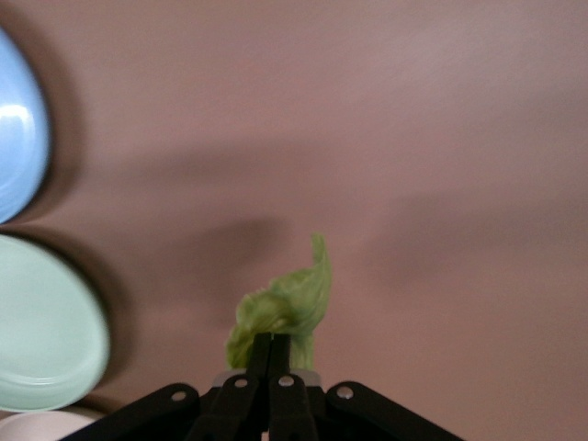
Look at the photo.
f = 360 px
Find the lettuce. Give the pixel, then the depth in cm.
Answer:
<284, 302>, 16 cm
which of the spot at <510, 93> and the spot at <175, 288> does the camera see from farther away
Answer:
The spot at <175, 288>
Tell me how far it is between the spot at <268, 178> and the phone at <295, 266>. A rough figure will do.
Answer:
No phone in view, so I can't say.
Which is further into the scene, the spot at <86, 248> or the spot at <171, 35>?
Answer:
The spot at <86, 248>
